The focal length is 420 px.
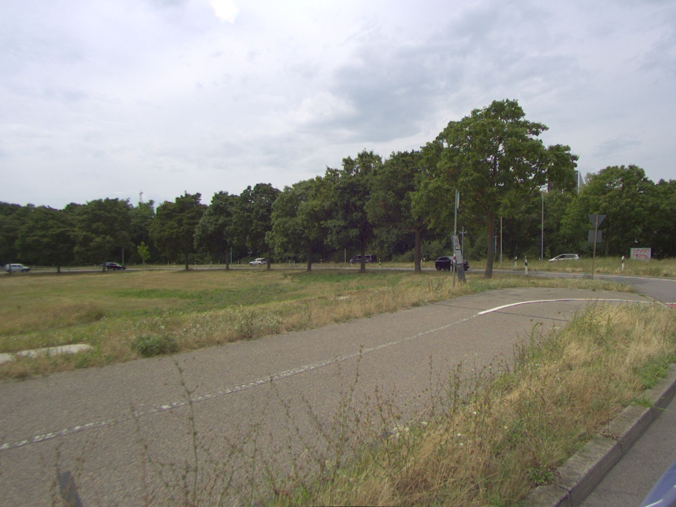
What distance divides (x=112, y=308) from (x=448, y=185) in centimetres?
3565

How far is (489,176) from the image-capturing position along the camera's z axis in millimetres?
25409

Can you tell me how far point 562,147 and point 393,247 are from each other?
2187 inches

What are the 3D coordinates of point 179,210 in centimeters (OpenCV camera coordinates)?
(-2967, -778, 7976)

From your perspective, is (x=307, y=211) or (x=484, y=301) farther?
(x=307, y=211)

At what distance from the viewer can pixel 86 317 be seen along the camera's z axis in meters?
35.5

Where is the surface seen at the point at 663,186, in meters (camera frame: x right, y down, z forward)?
(41.22, -8.13, 51.42)

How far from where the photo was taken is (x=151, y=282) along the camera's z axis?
64.8 metres

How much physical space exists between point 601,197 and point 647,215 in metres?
6.39

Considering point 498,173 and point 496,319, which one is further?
point 498,173

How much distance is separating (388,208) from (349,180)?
7393 millimetres

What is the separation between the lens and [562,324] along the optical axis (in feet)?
25.8

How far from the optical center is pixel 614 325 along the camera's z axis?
670 cm

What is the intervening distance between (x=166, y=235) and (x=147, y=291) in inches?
995

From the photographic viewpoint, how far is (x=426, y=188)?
2467 cm

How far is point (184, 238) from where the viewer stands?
256 ft

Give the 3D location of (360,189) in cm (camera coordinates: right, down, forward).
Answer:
(224, -619, 4209)

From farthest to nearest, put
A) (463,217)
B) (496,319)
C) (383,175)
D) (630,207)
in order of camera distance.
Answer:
(630,207) → (383,175) → (463,217) → (496,319)

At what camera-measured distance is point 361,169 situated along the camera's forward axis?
4628cm

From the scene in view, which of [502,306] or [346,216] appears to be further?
[346,216]

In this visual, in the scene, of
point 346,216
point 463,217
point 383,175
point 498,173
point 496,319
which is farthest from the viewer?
point 346,216

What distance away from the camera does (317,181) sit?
4808cm

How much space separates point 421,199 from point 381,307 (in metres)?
17.6
